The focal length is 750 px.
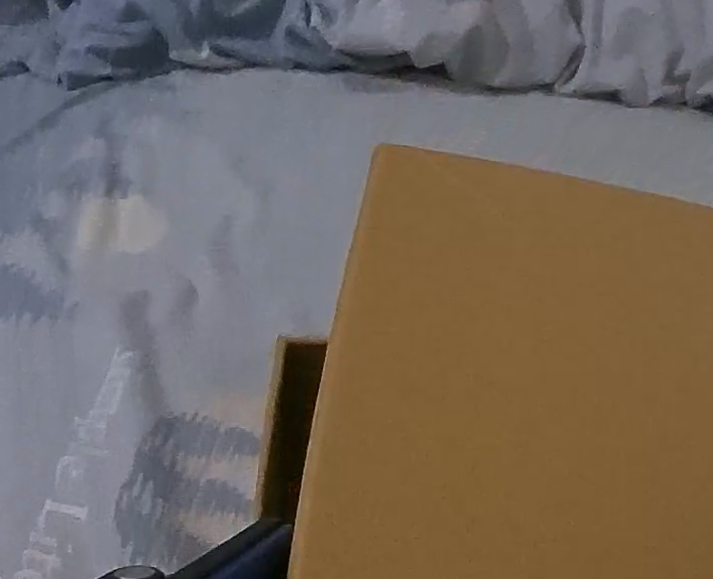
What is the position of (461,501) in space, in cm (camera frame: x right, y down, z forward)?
(1.9, 3.9, 13.5)

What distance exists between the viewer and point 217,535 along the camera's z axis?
0.380m

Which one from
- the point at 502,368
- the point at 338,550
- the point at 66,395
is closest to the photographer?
the point at 338,550

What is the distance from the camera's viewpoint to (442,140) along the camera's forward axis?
0.748 metres

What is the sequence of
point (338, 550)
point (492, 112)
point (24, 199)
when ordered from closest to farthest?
point (338, 550), point (24, 199), point (492, 112)

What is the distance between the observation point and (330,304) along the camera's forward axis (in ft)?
1.760

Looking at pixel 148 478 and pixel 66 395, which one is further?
pixel 66 395

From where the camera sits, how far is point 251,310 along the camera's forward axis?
529 millimetres

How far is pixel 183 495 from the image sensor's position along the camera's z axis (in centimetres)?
39.8

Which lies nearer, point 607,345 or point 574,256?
point 607,345

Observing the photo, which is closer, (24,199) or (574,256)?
(574,256)

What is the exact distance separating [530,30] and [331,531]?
2.651 feet

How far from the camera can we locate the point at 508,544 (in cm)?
12.9

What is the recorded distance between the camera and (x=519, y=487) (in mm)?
138

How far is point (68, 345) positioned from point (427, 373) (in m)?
0.395

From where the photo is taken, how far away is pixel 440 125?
2.540 feet

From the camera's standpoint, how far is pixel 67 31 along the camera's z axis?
844 mm

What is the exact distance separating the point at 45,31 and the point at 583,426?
0.970 m

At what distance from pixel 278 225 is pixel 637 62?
0.523 meters

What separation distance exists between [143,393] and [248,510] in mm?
111

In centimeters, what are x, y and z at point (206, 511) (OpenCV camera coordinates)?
(-8.5, 11.7, 39.3)

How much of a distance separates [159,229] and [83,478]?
250mm

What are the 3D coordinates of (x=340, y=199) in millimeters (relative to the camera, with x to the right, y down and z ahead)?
(-15, -77, 647)
